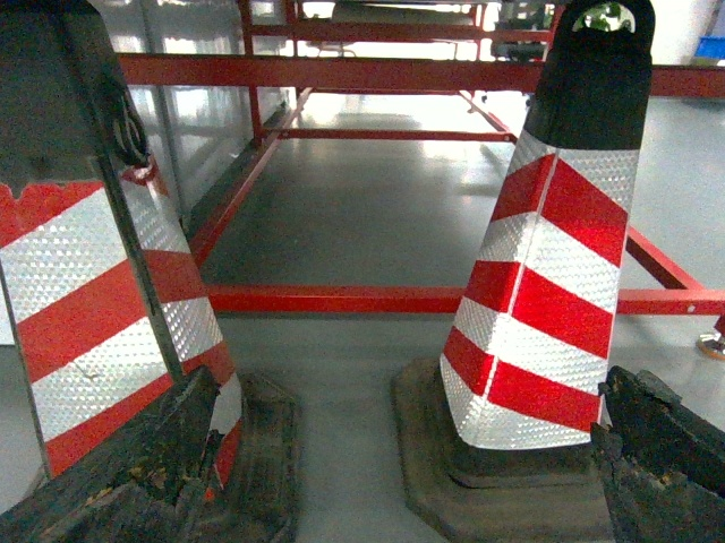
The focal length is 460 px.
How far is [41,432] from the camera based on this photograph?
0.426 meters

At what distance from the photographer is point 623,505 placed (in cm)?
9.0

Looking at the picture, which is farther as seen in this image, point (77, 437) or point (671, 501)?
point (77, 437)

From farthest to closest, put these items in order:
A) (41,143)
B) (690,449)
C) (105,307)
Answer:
(105,307)
(41,143)
(690,449)

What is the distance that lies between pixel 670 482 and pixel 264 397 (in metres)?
0.722

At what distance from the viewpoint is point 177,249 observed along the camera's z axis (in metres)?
0.499

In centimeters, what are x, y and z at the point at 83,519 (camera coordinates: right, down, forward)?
(-3.9, 3.2, 6.1)

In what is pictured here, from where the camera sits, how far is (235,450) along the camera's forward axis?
617 millimetres

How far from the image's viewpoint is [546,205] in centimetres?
49.2

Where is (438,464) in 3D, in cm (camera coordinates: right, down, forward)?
(9.9, 27.2, 68.5)

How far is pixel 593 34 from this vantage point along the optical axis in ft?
1.475

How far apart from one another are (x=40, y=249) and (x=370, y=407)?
1.826 feet

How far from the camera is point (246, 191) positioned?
1.420 m

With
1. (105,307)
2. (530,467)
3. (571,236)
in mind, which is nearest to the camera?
(105,307)

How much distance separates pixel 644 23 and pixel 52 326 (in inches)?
24.92

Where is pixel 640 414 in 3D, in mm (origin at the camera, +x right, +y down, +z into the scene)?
(52, 26, 89)

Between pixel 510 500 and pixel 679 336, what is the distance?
65.2cm

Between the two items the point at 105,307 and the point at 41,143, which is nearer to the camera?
the point at 41,143

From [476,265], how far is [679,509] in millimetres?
573

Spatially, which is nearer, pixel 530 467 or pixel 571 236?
pixel 571 236

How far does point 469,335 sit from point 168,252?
0.399m

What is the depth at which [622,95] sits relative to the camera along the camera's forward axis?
452 mm

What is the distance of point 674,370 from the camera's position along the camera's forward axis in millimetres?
920
